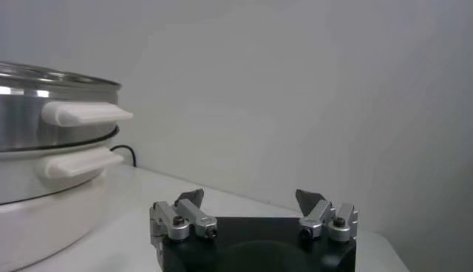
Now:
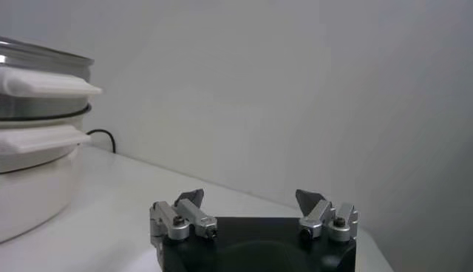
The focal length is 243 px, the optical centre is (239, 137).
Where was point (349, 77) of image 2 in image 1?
[360, 87]
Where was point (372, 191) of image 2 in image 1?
[387, 196]
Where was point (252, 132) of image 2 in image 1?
[267, 143]
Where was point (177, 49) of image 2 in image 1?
[192, 67]
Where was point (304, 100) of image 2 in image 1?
[316, 110]
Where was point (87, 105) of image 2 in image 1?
[116, 126]
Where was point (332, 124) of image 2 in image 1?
[345, 133]
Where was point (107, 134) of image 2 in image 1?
[128, 149]
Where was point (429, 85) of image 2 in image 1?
[438, 92]
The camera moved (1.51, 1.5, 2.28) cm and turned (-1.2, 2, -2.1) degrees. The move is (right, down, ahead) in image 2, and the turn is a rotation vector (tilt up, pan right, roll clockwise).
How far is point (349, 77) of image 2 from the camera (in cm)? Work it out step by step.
Same point in image 1: (360, 87)
Lens distortion: small
Corrected for the turn = (360, 87) rotated by (1.2, -2, 2.1) degrees = (352, 87)
Parallax in y = 87 − 77 = 10 px
Pixels from centre = 87 − 137 = -50 px
Depth = (focal length × move down − pixels from centre × move ahead) / parallax = (243 × 1.5 − (-50) × 2.28) / 10 = (364.5 − (-114)) / 10 = 478.5 / 10 = 47.9 cm
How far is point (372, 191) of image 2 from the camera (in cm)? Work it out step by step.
Same point in image 1: (387, 196)
Lens distortion: small
Corrected for the turn = (387, 196) rotated by (1.2, -2, 2.1) degrees = (373, 195)
Parallax in y = 195 − 191 = 4 px, too small to triangulate
Estimated depth ≈ 50.0 cm
